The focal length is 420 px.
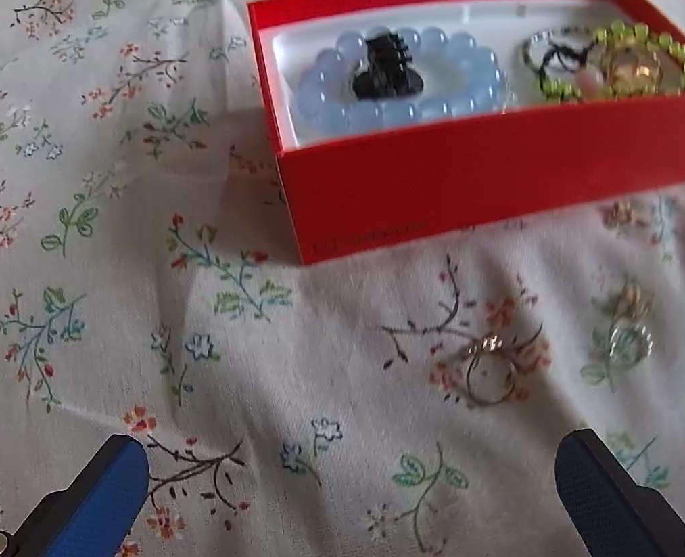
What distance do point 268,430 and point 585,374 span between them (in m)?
0.106

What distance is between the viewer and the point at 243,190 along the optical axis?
7.52 inches

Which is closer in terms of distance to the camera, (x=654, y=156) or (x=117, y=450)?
(x=117, y=450)

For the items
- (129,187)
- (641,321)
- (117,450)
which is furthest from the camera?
(129,187)

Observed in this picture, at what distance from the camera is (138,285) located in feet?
0.558

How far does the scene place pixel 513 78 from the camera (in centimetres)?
17.4

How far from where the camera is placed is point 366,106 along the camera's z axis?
16.0 cm

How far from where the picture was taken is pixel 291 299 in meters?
0.170

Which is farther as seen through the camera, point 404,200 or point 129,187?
point 129,187

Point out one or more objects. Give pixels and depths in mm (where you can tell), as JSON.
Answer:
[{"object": "soft floral bedspread", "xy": [286, 508], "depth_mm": 136}, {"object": "thin gold ring", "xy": [489, 376]}]

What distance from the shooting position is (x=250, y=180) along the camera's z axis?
0.637ft

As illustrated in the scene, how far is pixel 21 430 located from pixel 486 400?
0.541 ft

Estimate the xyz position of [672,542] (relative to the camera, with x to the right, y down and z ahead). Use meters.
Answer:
(0.055, 0.044, 0.060)

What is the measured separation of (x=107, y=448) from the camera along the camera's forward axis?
96 mm

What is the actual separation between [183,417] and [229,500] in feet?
0.100

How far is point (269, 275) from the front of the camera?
0.574ft

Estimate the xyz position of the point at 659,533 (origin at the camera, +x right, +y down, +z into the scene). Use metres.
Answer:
(0.054, 0.043, 0.063)

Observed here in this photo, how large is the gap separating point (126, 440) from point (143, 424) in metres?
0.053
